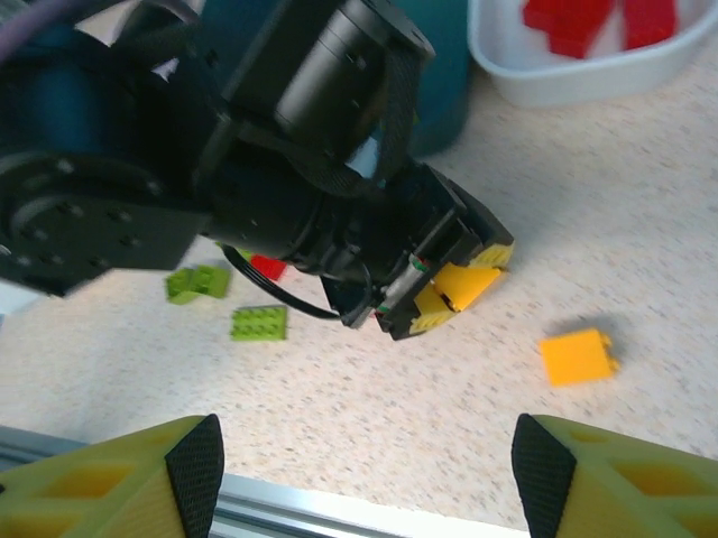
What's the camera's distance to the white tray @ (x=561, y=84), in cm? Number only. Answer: 31.5
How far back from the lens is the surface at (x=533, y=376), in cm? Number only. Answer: 32.2
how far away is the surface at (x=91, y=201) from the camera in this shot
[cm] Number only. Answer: 12.7
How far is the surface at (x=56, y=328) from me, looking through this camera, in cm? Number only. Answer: 60.4
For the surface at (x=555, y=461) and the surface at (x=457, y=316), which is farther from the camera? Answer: surface at (x=457, y=316)
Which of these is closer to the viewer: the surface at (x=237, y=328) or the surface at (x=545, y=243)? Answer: surface at (x=545, y=243)
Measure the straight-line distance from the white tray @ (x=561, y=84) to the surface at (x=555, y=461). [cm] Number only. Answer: 31.4
